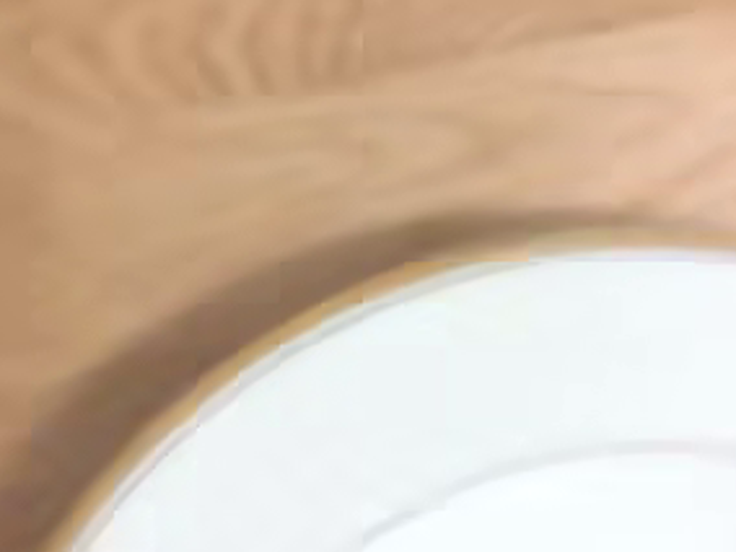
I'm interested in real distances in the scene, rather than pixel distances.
Prompt: How far apart, point to point, are point (431, 415) and point (125, 307)?
Response: approx 6.4 centimetres

Prompt: I need to know if point (431, 415) is closer than 50 centimetres to the camera.
Response: yes

Prompt: Looking from the camera, how much further away is point (620, 99) than point (104, 517)?
Response: Close to 4.3 centimetres.

Prompt: Estimate the true distance between point (104, 242) and point (104, 517).
Response: Looks like 5.9 centimetres.

Prompt: What's the depth to point (594, 377)?
Response: Close to 28.8 centimetres.

Prompt: I'd like the distance from the camera to point (104, 242).
Response: I'd estimate 30.4 centimetres.

